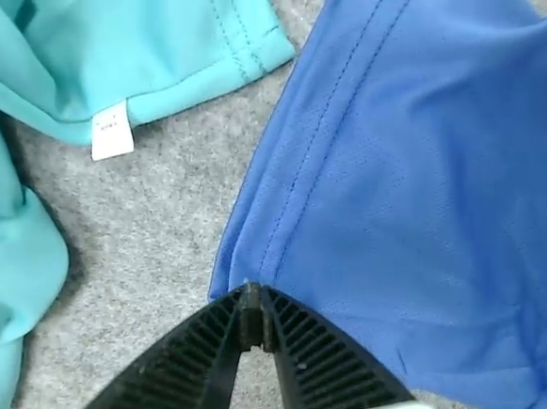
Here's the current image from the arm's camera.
1. If I'm looking through this camera, how far away is the teal shirt near <129, 48>? Measure in inches. Number only.
5.8
2. the depth at the small white tag near <112, 132>? Measure in inches. Number only.
5.6
3. How much is the width of the small white tag near <112, 132>? Measure in inches. Number only.
0.5
4. In the actual world, the small white tag near <112, 132> is how far from the teal shirt near <129, 48>? Measure in inches. Number only.
1.2
